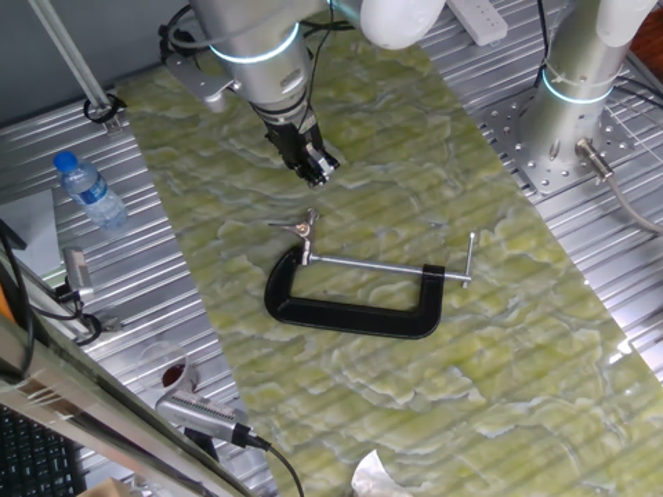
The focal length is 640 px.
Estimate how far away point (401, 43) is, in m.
0.635
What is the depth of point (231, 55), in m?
0.674
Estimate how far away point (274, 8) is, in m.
0.635
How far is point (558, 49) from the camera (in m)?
1.025
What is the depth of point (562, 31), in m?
1.005
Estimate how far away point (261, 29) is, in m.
0.645
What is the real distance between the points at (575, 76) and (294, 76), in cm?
50.8
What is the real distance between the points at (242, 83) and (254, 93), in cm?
1.7
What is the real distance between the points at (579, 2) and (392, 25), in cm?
44.4
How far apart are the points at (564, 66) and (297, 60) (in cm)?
49.7
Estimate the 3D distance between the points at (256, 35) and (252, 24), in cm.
1.5
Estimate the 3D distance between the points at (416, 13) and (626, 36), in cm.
48.1
